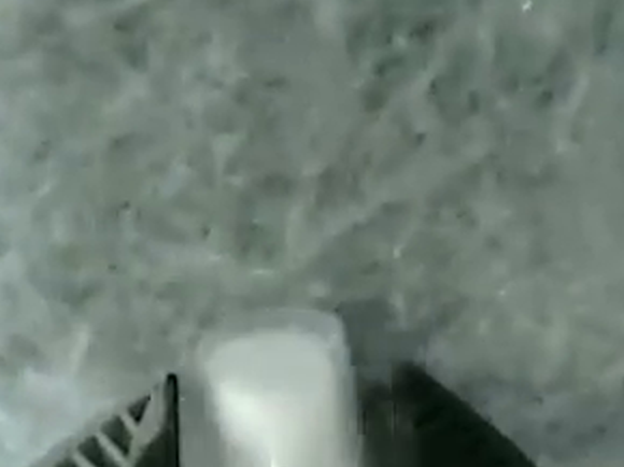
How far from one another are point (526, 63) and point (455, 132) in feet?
0.035

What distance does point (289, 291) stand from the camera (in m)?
0.120

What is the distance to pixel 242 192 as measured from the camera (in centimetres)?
11.6

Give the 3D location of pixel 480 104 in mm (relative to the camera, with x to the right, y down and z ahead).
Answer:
(19, -15, 113)

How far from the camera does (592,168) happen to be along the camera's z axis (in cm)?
11.6

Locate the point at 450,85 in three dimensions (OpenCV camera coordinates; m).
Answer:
(0.016, -0.017, 0.113)

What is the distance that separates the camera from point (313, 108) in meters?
0.113

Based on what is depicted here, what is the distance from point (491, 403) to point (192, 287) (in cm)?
4.2

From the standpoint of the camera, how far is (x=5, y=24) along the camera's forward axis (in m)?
0.109

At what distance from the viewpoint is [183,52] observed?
11.1cm

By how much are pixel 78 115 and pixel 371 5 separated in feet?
0.116

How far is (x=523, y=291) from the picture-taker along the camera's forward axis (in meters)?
0.121

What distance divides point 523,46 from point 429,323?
1.38 inches

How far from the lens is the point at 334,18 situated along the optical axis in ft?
0.361

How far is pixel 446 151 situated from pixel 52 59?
46 millimetres

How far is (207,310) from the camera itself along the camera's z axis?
12.1 centimetres

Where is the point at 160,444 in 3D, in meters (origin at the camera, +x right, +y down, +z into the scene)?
(-0.018, 0.025, 0.114)

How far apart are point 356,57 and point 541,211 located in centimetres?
2.9
